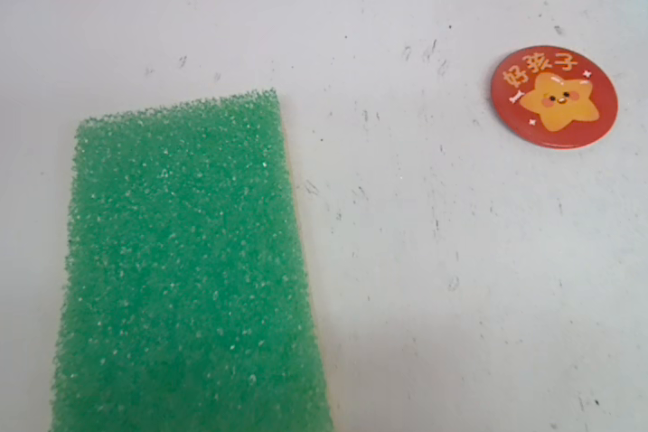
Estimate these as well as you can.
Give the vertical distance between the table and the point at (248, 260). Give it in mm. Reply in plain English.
It's 19 mm up.
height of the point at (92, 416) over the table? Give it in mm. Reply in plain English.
Its height is 19 mm.
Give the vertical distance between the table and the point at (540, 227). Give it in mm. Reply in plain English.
Its height is 0 mm.
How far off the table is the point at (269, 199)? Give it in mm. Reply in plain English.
Its height is 19 mm.
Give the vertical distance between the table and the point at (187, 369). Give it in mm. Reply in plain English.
Its height is 18 mm.
